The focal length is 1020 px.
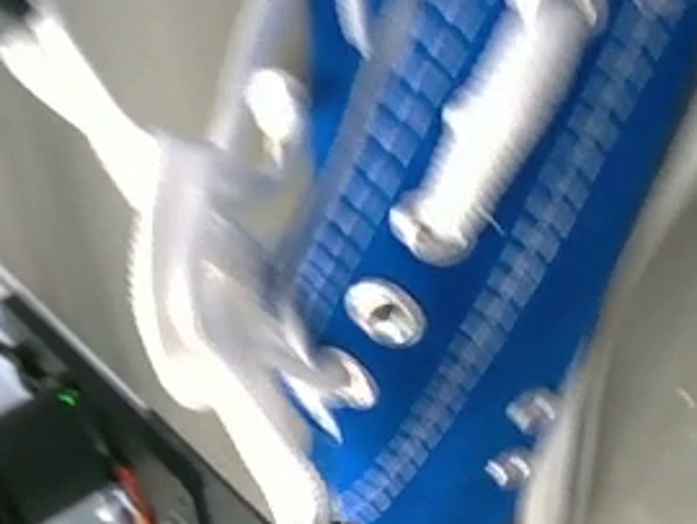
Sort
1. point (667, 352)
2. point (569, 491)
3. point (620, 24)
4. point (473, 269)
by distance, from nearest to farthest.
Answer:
point (620, 24)
point (473, 269)
point (667, 352)
point (569, 491)

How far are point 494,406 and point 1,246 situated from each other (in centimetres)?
44.7

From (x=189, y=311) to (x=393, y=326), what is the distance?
0.03 m

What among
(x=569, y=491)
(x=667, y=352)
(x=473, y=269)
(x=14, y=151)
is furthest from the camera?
(x=14, y=151)

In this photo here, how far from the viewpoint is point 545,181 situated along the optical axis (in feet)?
0.44

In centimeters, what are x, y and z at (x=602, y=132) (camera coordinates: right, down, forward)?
(3.2, -1.6, 13.1)

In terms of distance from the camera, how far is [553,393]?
6.78 inches

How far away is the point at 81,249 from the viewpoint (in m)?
0.45

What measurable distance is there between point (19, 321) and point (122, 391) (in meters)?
0.10

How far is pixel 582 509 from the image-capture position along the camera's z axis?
9.16 inches

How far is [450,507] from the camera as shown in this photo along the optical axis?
0.590 ft

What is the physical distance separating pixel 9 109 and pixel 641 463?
0.33m

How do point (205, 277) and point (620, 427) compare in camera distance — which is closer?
point (205, 277)

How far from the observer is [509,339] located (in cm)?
15.2

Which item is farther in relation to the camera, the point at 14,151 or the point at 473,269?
the point at 14,151

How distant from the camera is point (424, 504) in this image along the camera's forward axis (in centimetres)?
17.4

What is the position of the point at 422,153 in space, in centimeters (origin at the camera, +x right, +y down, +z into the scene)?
(0.9, -1.4, 13.3)

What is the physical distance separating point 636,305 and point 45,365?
1.406ft

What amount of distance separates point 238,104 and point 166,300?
0.14 meters

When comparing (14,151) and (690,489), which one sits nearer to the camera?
(690,489)

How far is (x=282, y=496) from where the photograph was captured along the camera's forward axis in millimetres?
146

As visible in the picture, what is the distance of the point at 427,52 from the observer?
0.13m

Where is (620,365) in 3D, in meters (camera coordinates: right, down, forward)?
(0.056, 0.021, 0.207)
